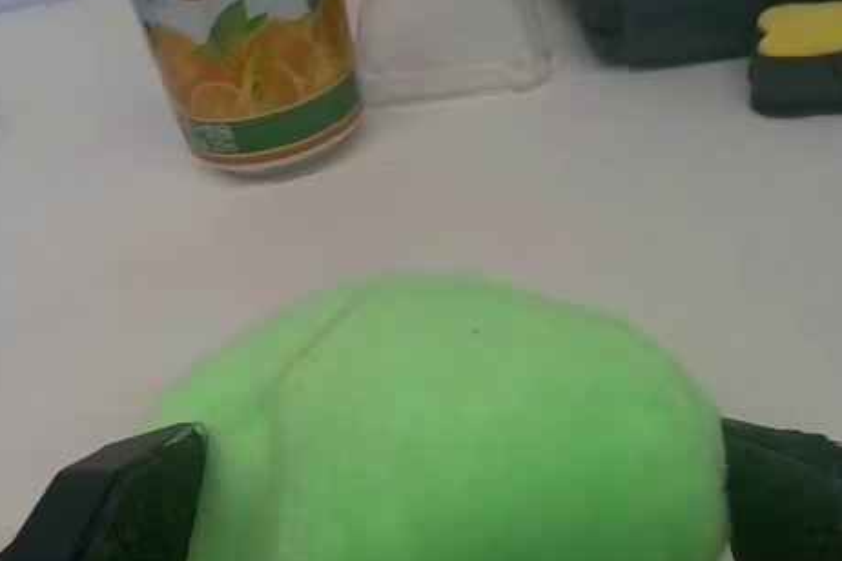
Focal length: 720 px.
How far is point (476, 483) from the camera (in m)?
0.082
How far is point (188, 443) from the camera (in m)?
0.098
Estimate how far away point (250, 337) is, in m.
0.129
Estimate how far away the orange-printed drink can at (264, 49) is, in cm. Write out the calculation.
True size ≈ 6.5 cm
Edge pixels: (154, 58), (352, 42)
Size in pixels = √((352 − 154)² + (58 − 42)²) = 199 px
Distance = focal length × true size ÷ size in pixels = 720 × 6.5 ÷ 199 = 23.5 cm
